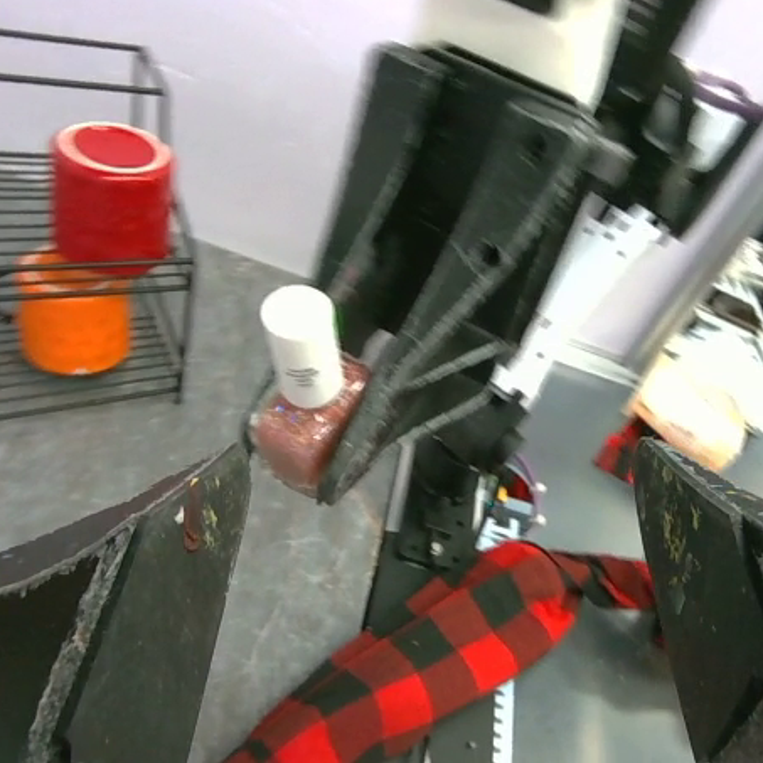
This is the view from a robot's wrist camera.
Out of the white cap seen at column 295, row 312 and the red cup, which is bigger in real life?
The red cup

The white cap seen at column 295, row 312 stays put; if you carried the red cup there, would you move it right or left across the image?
Right

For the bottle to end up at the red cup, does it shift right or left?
Left

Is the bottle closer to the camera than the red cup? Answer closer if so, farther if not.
Closer

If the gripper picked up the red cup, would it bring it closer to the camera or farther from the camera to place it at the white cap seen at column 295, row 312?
Closer

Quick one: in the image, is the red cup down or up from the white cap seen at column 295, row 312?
Up

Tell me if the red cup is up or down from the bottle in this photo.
Up

